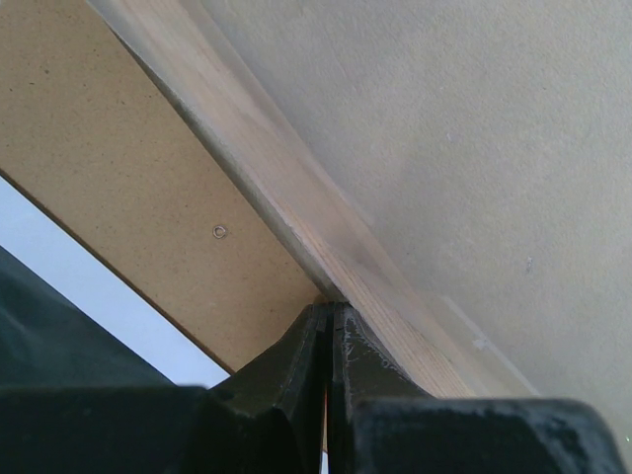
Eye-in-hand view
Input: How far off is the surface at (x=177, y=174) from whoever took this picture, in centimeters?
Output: 14.1
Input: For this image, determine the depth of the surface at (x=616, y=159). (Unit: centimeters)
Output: 15.2
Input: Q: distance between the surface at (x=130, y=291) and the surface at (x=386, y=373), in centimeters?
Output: 9.8
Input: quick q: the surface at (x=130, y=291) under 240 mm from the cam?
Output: Yes.
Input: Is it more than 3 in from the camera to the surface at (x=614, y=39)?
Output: Yes.
